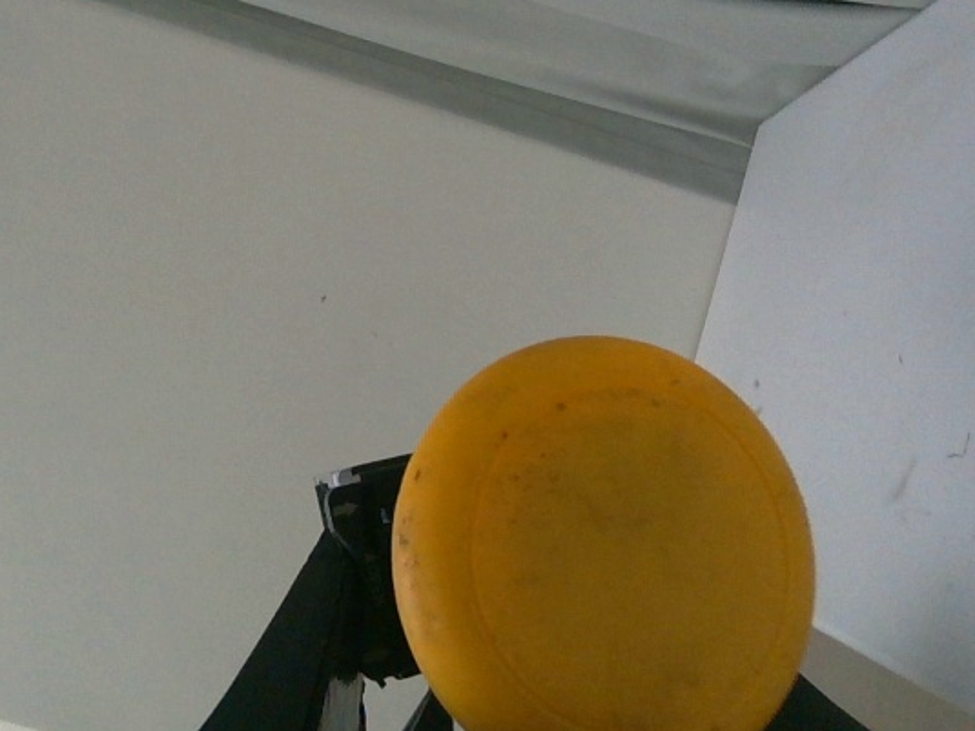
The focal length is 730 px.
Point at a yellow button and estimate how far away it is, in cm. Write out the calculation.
Position in the image: (604, 549)
Endpoints: (394, 564), (811, 564)
Apparent size = 811 − 394 = 417 px
Actual size ≈ 3.8 cm
Depth = focal length × actual size / apparent size = 730 × 3.8 / 417 = 6.7 cm
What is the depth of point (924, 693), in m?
0.389
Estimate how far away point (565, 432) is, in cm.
6.6
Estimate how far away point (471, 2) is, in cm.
66.6
